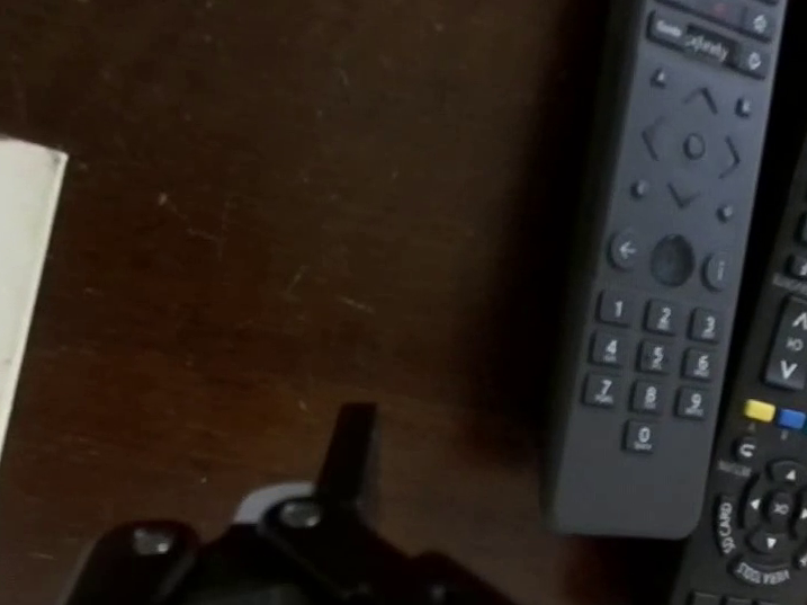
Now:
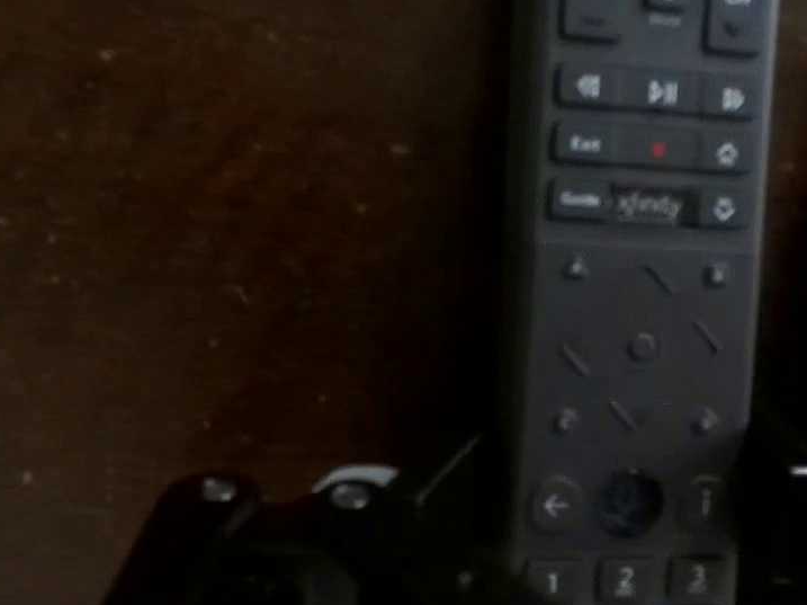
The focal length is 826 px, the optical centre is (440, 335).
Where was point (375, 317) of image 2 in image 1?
[440, 115]
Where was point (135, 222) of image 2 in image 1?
[273, 4]
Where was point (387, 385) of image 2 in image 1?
[443, 173]
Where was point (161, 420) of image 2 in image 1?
[272, 169]
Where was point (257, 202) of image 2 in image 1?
[364, 6]
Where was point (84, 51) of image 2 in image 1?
out of view
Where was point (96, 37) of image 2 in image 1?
out of view
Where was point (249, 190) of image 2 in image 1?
out of view
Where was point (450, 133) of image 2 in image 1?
out of view
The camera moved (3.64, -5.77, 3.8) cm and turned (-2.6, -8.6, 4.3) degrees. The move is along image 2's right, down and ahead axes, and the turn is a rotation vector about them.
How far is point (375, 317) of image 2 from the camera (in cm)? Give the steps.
Same point in image 1: (440, 115)
Lens distortion: small
Corrected for the turn = (440, 115) rotated by (2.6, 8.6, -4.3) degrees = (547, 68)
Disparity in y = 68 − 317 = -249 px
Pixels from centre = 68 − 335 = -267 px
Depth = (focal length × move down − pixels from centre × move ahead) / disparity = (826 × (-5.77) − (-267) × 3.8) / (-249) = (-4766.02 − (-1014.6)) / (-249) = -3751.42 / (-249) = 15.1 cm
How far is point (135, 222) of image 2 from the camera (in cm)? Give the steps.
Same point in image 1: (273, 4)
Lens distortion: small
Corrected for the turn = (273, 4) rotated by (2.6, 8.6, -4.3) degrees = (372, -24)
Disparity in y = -24 − 222 = -246 px
Pixels from centre = -24 − 335 = -359 px
Depth = (focal length × move down − pixels from centre × move ahead) / disparity = (826 × (-5.77) − (-359) × 3.8) / (-246) = (-4766.02 − (-1364.2)) / (-246) = -3401.82 / (-246) = 13.8 cm
